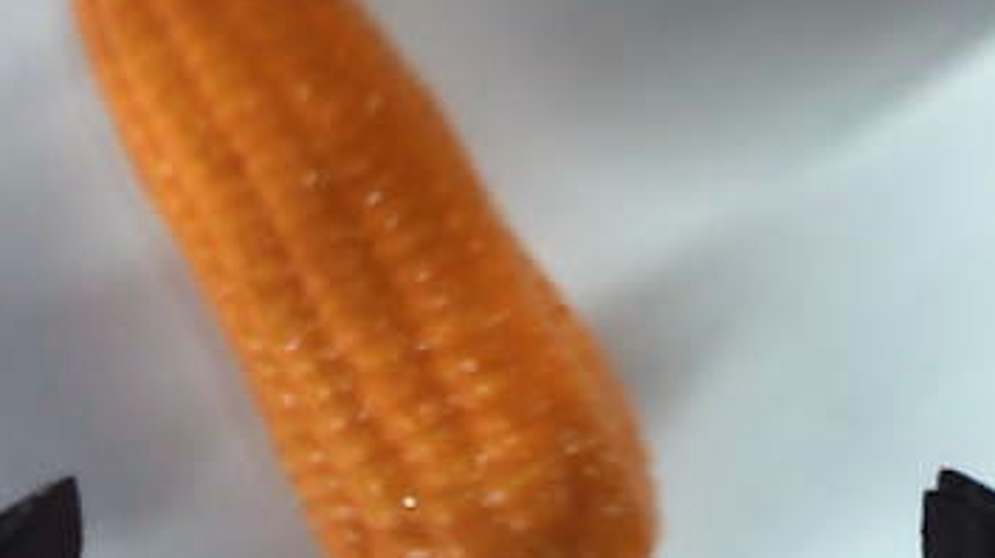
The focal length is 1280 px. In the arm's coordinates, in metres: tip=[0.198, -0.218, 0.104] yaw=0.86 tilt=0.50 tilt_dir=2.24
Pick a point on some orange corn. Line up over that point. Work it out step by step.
Orange corn: pixel (446, 415)
Where the gripper would land: (492, 508)
Offset right in the image ≈ -0.006 m
Offset up in the image ≈ 0.011 m
Image right, in the arm's axes = (cos(yaw), sin(yaw)) = (cos(0.86), sin(0.86)) = (0.652, 0.758)
Image up, in the arm's axes = (-sin(yaw), cos(yaw)) = (-0.758, 0.652)
Move = offset right × image right + offset up × image up = -0.006 × (0.652, 0.758) + 0.011 × (-0.758, 0.652) = (-0.012, 0.003) m
Target = tip + move = (0.198, -0.218) + (-0.012, 0.003) = (0.186, -0.215) m
Length of the move = √((-0.012)² + 0.003²) = 0.012 m
Lined up before moving (within 0.02 m)? 0.012 < 0.02, so yes
